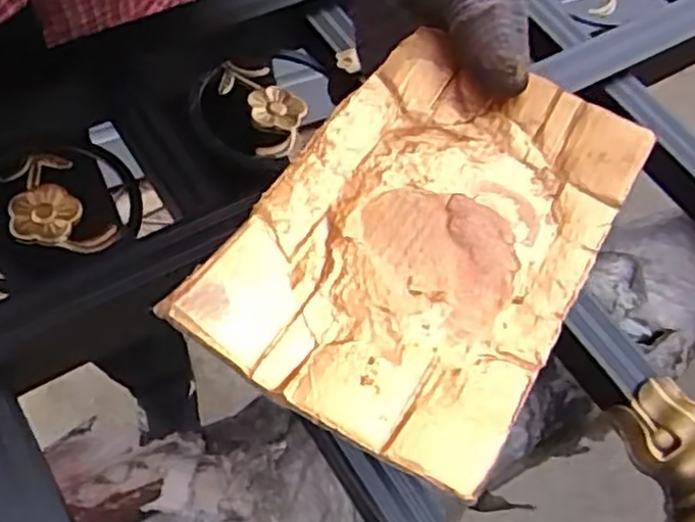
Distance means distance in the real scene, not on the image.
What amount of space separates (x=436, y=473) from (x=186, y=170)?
0.239 metres

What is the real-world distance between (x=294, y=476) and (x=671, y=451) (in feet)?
0.567

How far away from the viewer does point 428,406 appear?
228mm

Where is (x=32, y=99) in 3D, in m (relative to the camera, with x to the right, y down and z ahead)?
(-0.177, -0.090, 0.412)

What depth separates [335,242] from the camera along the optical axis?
0.261 meters

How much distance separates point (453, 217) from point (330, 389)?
3.31 inches

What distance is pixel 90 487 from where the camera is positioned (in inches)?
12.97

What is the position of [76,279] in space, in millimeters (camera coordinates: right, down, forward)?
(-131, 9, 352)

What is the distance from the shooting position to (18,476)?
304 millimetres

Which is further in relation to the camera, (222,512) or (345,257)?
(222,512)

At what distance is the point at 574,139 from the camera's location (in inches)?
11.43

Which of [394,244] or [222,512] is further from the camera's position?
[222,512]

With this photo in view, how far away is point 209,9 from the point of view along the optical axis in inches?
17.95

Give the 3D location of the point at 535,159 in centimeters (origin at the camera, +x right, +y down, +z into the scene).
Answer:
(7.3, -3.9, 28.9)

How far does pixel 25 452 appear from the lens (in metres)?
0.311

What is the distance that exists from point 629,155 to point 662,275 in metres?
0.168

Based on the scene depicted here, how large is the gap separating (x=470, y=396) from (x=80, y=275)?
0.696 feet

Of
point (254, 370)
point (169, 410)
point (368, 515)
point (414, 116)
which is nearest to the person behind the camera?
point (254, 370)

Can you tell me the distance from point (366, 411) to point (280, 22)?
1.040 feet

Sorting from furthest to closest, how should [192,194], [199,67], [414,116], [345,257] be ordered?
[199,67] > [192,194] > [414,116] > [345,257]

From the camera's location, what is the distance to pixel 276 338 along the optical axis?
0.236 meters

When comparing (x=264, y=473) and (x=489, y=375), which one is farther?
(x=264, y=473)

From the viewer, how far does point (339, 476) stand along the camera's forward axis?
1.112ft
